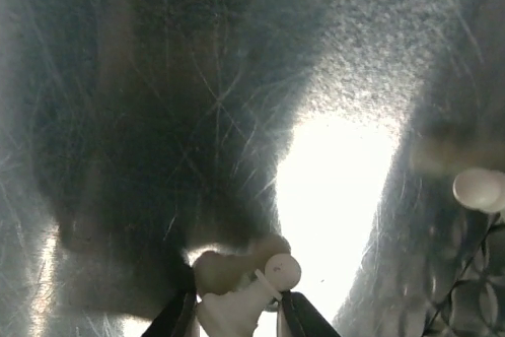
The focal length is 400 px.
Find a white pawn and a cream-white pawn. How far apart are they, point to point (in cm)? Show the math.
White pawn: pixel (228, 317), depth ≈ 8.8 cm
Cream-white pawn: pixel (219, 273), depth ≈ 8.9 cm
Difference across the image ≈ 1.0 cm
Depth difference = 8.9 - 8.8 = 0.1 cm
Distance = √(difference across the image² + depth difference²) = √(1.0² + 0.1²) = 1.0 cm
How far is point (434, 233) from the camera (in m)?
0.100
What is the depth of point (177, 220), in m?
0.085
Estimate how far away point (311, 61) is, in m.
0.075
